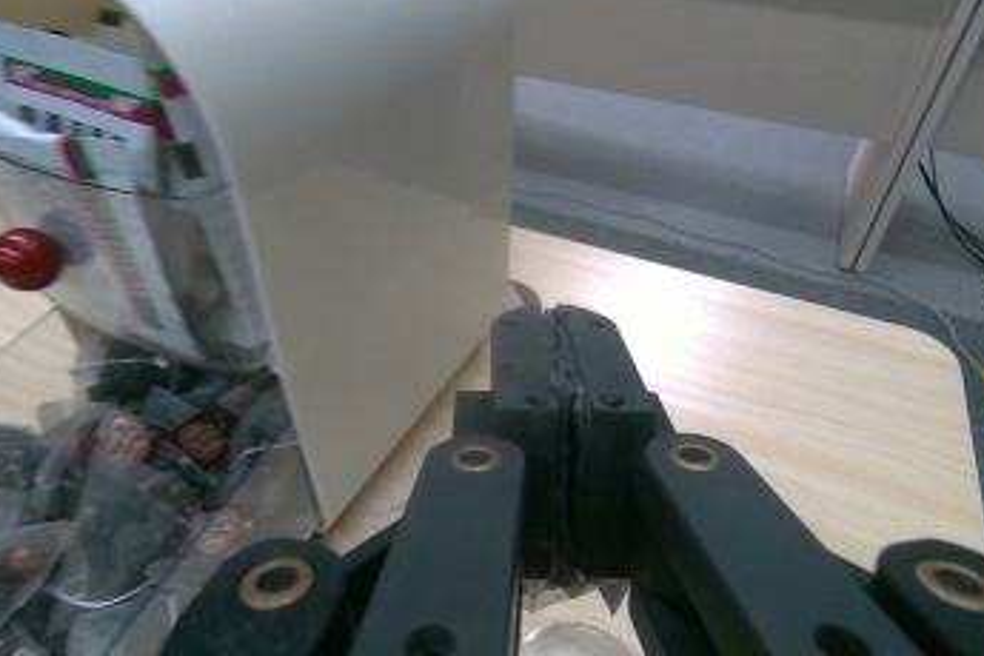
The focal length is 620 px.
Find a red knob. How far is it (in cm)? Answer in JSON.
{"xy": [27, 255], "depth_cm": 16.5}
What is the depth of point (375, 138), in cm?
18.3
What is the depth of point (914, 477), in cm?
28.1
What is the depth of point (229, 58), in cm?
13.6
